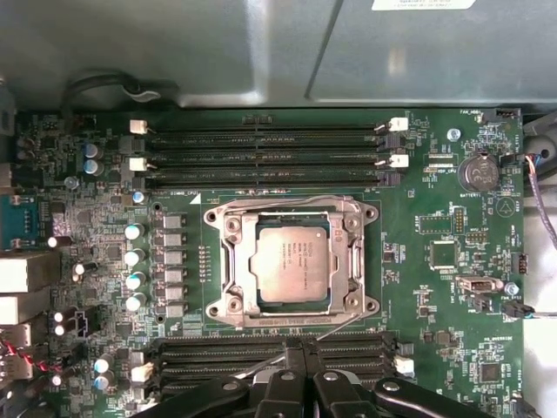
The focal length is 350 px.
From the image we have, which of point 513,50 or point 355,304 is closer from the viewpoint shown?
point 513,50

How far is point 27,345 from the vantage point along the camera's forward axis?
0.614 feet

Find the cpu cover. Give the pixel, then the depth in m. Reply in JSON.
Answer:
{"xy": [352, 261], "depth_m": 0.201}

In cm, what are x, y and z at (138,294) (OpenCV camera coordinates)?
(-8.1, 4.7, 20.0)

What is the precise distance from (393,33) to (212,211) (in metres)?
0.13

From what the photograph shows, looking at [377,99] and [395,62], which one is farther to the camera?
[377,99]

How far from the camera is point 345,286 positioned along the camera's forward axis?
0.20m

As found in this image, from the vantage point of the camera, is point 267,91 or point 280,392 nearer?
point 280,392

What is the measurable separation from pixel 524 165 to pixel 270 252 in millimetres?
165

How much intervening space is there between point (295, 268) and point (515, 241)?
0.14 meters

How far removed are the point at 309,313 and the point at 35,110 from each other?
0.20m

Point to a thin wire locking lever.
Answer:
(329,333)

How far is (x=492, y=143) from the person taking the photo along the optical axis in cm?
20.9

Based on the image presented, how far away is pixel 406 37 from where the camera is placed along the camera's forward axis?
0.12m

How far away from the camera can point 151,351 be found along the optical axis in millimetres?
190

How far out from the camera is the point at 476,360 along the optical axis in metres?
0.21

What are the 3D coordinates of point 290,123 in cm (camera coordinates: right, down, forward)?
(0.8, -5.3, 20.4)

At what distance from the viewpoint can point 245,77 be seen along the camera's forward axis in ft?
0.55

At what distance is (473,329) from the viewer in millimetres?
211
